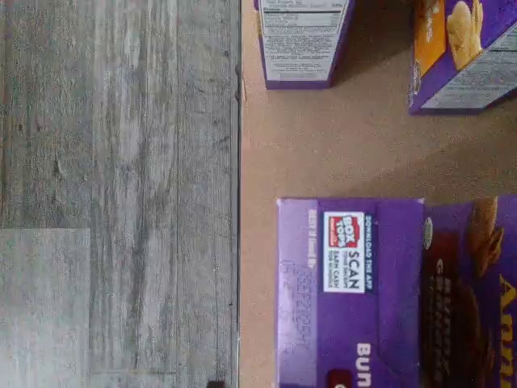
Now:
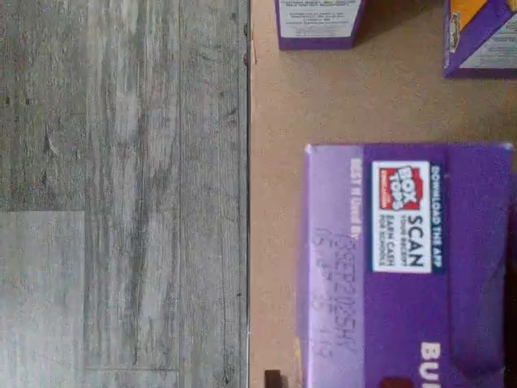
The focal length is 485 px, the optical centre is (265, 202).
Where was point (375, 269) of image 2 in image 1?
[325, 290]
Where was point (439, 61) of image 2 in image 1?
[405, 98]
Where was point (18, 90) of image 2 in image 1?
[30, 118]
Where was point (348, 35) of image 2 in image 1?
[325, 79]
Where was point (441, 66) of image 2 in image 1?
[407, 104]
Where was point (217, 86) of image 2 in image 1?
[211, 116]
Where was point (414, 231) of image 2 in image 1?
[352, 263]
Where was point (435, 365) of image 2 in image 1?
[367, 360]
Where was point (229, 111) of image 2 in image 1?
[221, 139]
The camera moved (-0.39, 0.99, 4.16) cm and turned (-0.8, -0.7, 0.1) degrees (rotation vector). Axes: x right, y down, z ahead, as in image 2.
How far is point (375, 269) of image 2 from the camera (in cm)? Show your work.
In image 1: (325, 290)
Lens distortion: small
Without the rotation = (325, 290) rotated by (0.8, 0.7, -0.1) degrees = (331, 283)
Disparity in x = 331 - 375 = -44 px
Pixels from centre = 331 - 265 = 66 px
Depth = (focal length * move right - pixels from centre * move ahead) / disparity = (485 * (-0.39) - 66 * 4.16) / (-44) = (-189.15 - 274.56) / (-44) = -463.71 / (-44) = 10.5 cm
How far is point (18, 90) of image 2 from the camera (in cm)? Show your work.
In image 1: (30, 118)
Lens distortion: small
Without the rotation = (30, 118) rotated by (0.8, 0.7, -0.1) degrees = (37, 112)
Disparity in y = 112 - 90 = 22 px
Pixels from centre = 112 - 202 = -90 px
Depth = (focal length * move down - pixels from centre * move ahead) / disparity = (485 * 0.99 - (-90) * 4.16) / 22 = (480.15 - (-374.4)) / 22 = 854.55 / 22 = 38.8 cm
